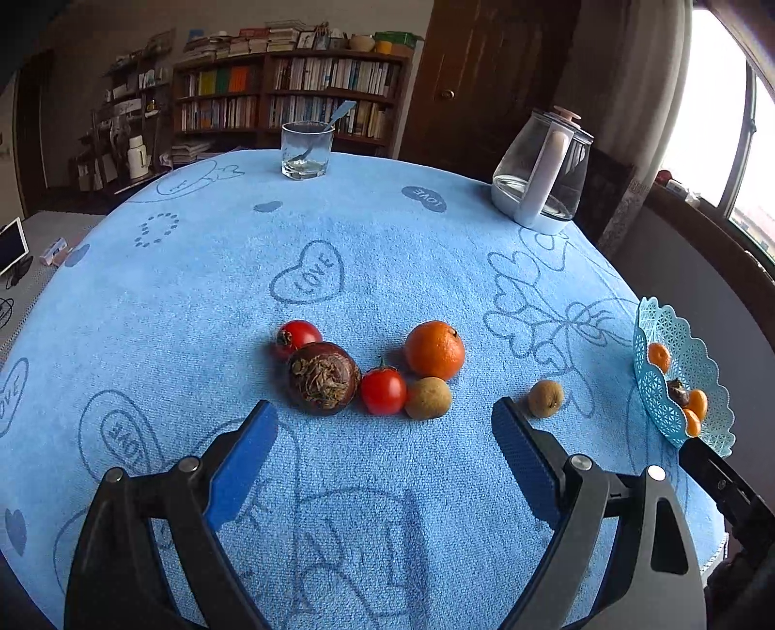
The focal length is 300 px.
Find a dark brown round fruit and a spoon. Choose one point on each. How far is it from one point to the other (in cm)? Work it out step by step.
Dark brown round fruit: pixel (323, 384), depth: about 14.7 cm
Spoon: pixel (306, 150), depth: about 35.2 cm
Gap in the image plane: about 27.4 cm
Depth gap = 35.2 - 14.7 = 20.5 cm
Straight-line distance = sqrt(gap in the image plane^2 + depth gap^2) = sqrt(27.4^2 + 20.5^2) = 34.2 cm
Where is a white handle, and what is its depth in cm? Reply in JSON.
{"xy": [543, 175], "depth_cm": 30.9}
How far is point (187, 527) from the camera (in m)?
0.04
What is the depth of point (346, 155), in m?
0.46
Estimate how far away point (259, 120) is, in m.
1.43
